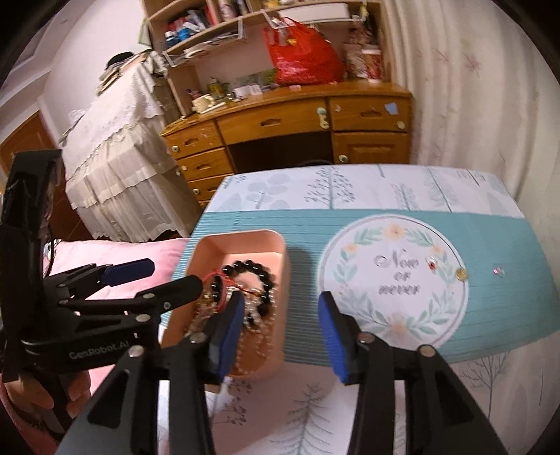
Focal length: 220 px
Would the spot at [268, 382] be more than 3 in from the camera in this shot? Write 1 for yes and 0 for no.
1
Would the spot at [113, 341] be more than 1.8 in from the camera in this shot? Write 1 for yes and 0 for no.
1
Would the spot at [310, 168] be more than 11 in from the camera in this shot? Write 1 for yes and 0 for no.
1
Would the spot at [393, 315] be more than 16 in from the camera in this shot? Write 1 for yes and 0 for no.
0
Would the spot at [380, 193] be more than 8.9 in from the camera in this shot? Write 1 for yes and 0 for no.
1
Would the spot at [160, 211] be more than 100 in from the camera in this shot? Write 1 for yes and 0 for no.
0
The spot at [225, 406] is how far from the camera?
That's 7 in.
